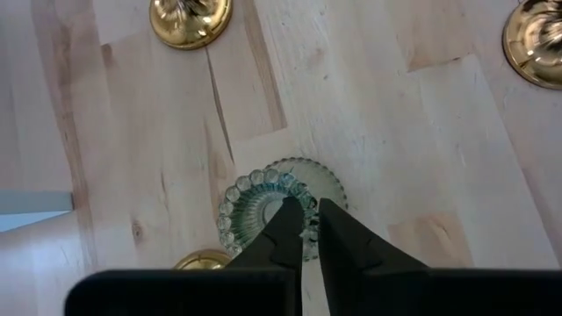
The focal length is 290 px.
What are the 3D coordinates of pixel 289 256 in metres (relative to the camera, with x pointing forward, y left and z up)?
(0.063, -0.001, -0.021)

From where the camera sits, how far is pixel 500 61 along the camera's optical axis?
0.15 meters

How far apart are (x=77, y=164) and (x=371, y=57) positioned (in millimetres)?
194

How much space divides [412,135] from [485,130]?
1.48 inches

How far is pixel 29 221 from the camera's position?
0.18m

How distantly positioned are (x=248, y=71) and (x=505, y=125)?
0.14 meters

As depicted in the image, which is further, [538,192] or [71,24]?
[71,24]

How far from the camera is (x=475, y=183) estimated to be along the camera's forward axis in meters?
0.15

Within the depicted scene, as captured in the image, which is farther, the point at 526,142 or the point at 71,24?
the point at 71,24

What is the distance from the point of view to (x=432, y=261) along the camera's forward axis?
0.15m

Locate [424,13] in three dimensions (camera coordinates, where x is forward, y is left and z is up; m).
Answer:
(0.156, -0.078, 0.082)

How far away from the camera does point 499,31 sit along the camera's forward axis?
151mm

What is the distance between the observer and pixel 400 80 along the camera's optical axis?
0.16 meters

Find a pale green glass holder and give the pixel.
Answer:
[267, 206]

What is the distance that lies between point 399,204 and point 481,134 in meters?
0.06

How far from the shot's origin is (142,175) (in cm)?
17.6

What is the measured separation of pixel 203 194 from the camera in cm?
17.1
